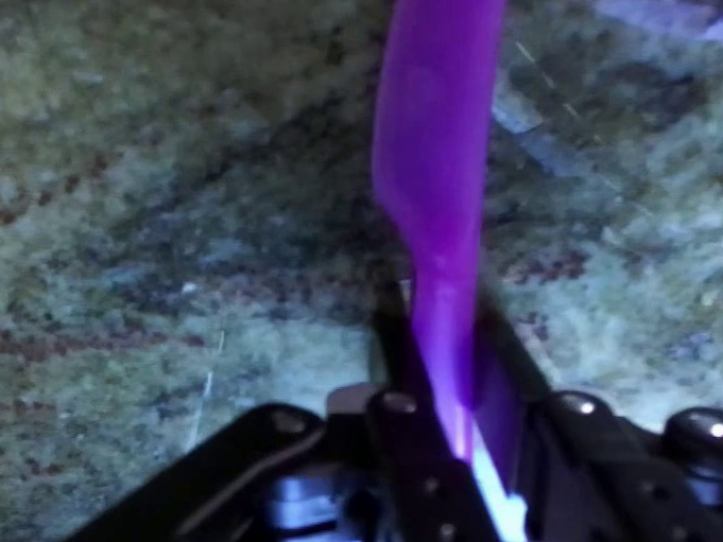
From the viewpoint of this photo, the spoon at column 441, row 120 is 145 millimeters away.
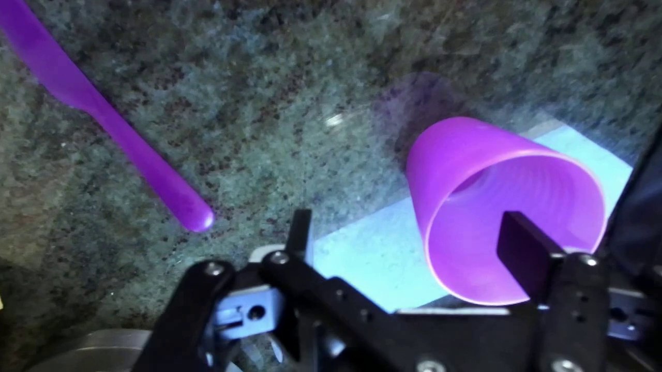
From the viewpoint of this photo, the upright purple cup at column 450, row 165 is 164 millimeters away.
